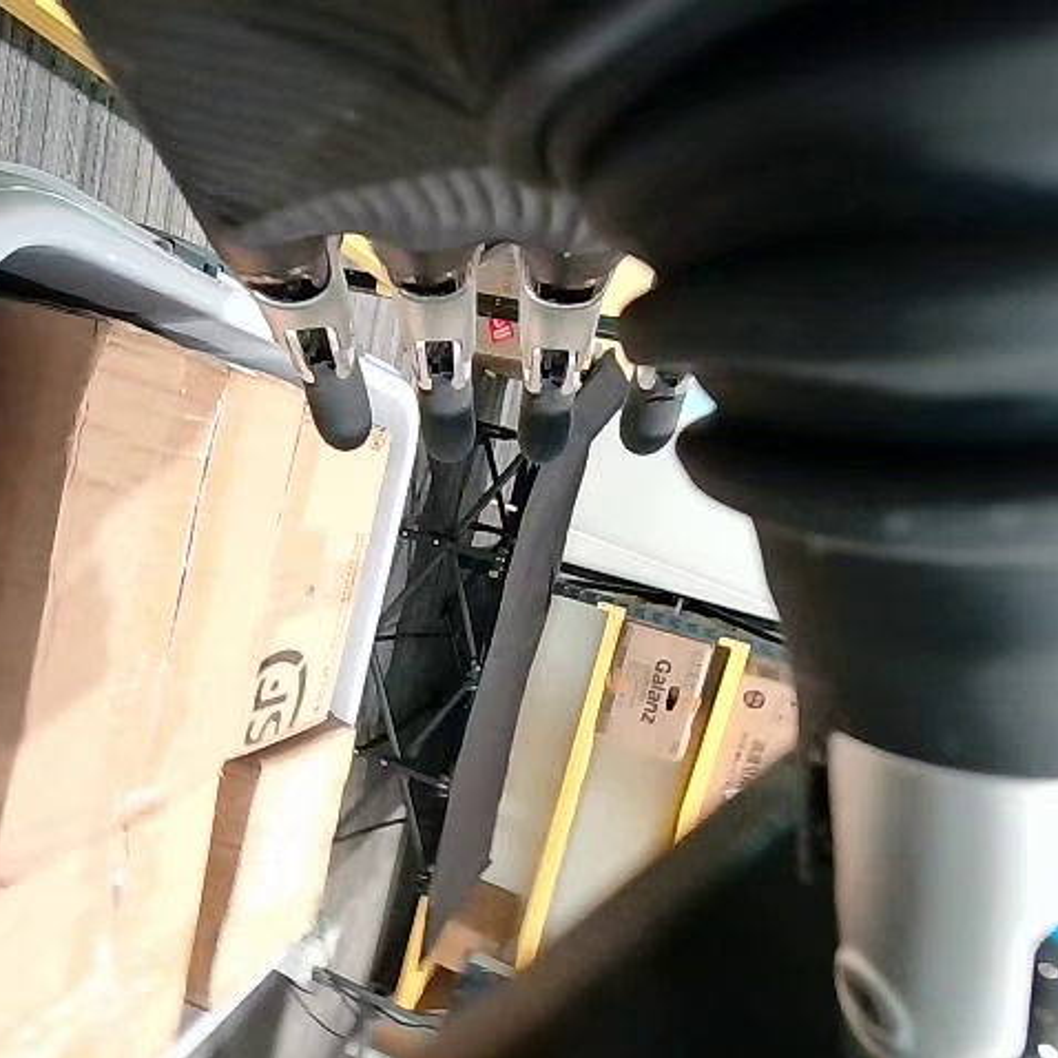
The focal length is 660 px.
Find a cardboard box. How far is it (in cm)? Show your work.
Position in the image: (282, 795)
Opposite edges: (238, 992), (293, 737)
Apparent size = sqrt((293 - 238)^2 + (992 - 737)^2) = 261 px
Actual size ≈ 20.4 cm
Distance from the camera = focal length * actual size / apparent size = 660 * 20.4 / 261 = 51.6 cm
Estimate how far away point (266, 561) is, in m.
0.39
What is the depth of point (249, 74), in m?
0.07
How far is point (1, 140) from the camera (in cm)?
61.7
